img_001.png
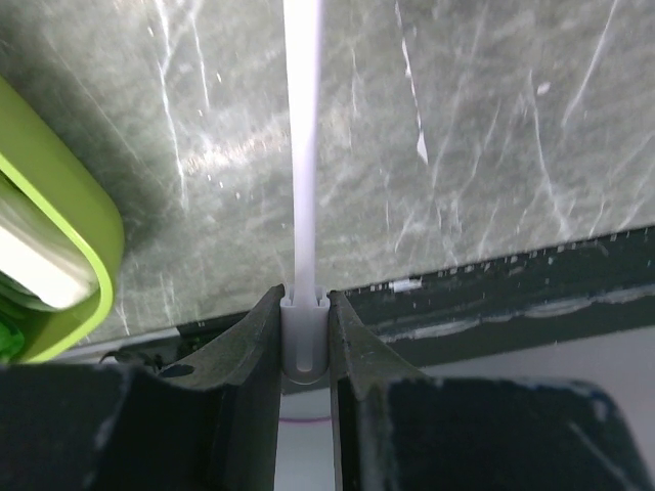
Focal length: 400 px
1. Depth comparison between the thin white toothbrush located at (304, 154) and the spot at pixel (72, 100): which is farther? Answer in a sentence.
Of the thin white toothbrush located at (304, 154) and the spot at pixel (72, 100), the one sitting further away is the spot at pixel (72, 100).
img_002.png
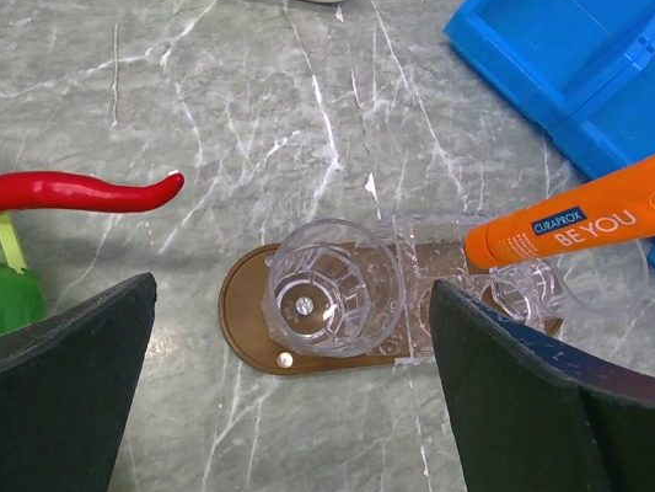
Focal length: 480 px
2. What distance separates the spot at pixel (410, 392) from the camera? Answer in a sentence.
The depth of the spot at pixel (410, 392) is 403 millimeters.
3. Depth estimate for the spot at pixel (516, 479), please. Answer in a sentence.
The distance from the camera to the spot at pixel (516, 479) comes out to 88 millimeters.
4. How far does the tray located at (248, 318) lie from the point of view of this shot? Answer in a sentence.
The picture puts the tray located at (248, 318) at a depth of 357 millimeters.
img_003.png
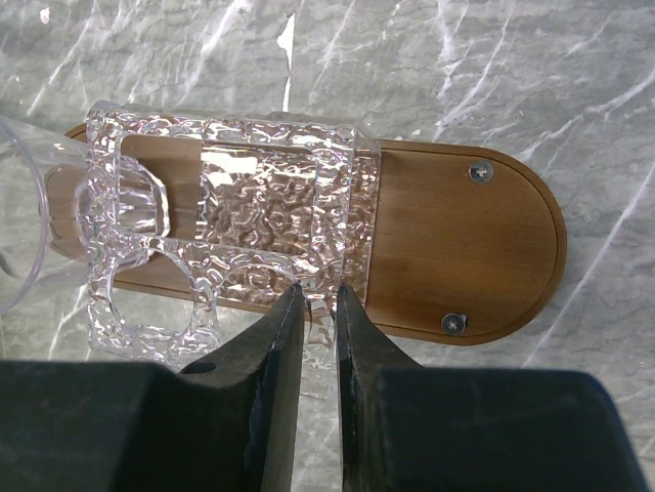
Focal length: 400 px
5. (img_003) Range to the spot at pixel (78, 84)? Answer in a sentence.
The camera sees the spot at pixel (78, 84) at a depth of 273 millimeters.
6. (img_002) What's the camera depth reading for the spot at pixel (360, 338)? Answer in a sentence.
Along the camera's viewing axis, the spot at pixel (360, 338) is 304 millimeters out.
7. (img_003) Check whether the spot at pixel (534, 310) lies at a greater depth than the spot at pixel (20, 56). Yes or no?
no
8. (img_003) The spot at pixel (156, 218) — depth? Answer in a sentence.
The spot at pixel (156, 218) sits 229 millimeters from the camera.
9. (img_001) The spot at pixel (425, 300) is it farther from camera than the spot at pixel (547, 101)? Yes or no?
yes
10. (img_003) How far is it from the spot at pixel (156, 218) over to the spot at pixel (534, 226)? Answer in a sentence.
The actual distance between the spot at pixel (156, 218) and the spot at pixel (534, 226) is close to 201 millimeters.
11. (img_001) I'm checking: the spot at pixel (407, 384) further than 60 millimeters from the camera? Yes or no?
no
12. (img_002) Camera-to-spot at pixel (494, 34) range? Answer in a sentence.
From where the picture was taken, the spot at pixel (494, 34) is about 476 millimeters away.
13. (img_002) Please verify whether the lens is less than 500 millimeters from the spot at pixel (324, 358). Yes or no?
yes
